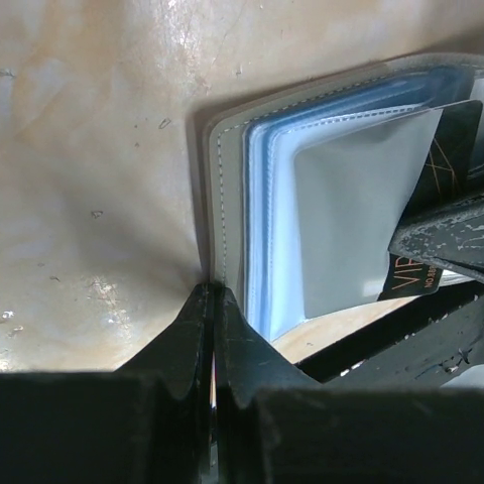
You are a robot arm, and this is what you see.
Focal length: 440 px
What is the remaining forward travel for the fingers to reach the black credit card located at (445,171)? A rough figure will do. 3 centimetres
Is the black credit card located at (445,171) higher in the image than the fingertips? Yes
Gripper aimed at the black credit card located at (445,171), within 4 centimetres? No
